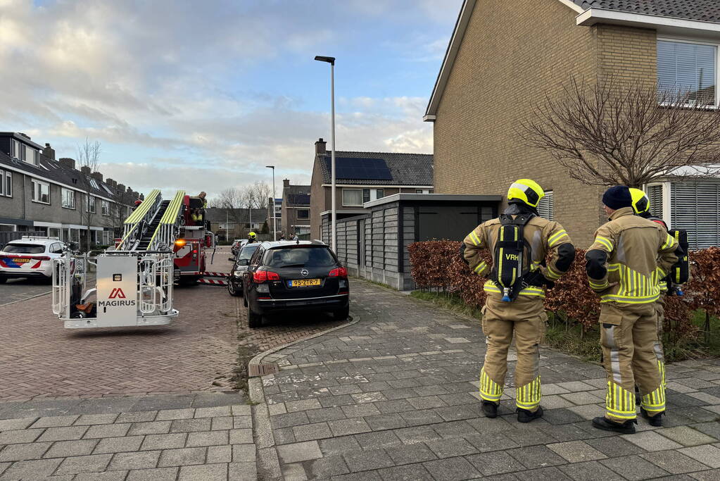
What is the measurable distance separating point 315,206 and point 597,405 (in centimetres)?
3703

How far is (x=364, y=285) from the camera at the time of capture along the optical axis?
50.5 ft

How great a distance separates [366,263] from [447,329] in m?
9.85

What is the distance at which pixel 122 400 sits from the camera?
4.69m

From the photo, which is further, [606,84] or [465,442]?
[606,84]

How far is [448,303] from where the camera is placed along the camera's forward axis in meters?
10.1

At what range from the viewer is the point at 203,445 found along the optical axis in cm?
362

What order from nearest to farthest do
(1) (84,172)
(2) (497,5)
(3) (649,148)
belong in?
(3) (649,148)
(2) (497,5)
(1) (84,172)

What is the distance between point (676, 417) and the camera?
3.96 metres

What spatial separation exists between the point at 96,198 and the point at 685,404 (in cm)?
4795

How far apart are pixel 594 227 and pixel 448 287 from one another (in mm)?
3240

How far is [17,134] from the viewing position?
2956 centimetres

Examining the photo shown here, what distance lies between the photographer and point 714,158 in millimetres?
7289

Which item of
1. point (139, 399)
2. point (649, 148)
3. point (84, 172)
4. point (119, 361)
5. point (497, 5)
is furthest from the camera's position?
point (84, 172)

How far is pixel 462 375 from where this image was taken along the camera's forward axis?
5.27 m

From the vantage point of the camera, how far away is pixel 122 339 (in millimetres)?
7719

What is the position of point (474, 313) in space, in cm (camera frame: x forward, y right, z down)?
(905, 206, 131)

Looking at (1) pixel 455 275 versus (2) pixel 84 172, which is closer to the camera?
(1) pixel 455 275

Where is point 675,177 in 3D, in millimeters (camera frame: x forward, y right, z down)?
(9320, 5824, -1170)

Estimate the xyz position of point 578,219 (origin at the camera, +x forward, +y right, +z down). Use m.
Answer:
(10.99, 4.75, -0.46)

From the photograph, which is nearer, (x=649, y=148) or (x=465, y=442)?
(x=465, y=442)

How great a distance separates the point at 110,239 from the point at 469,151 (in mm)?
46478

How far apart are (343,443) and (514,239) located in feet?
6.46
